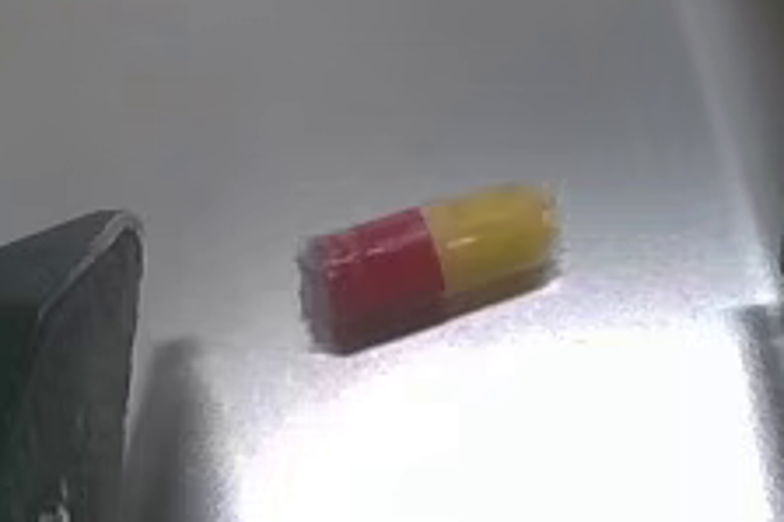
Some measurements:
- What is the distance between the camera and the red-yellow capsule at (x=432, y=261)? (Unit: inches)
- 4.5 inches or so.
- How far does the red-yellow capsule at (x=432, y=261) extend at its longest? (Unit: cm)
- Around 2.3 centimetres long.
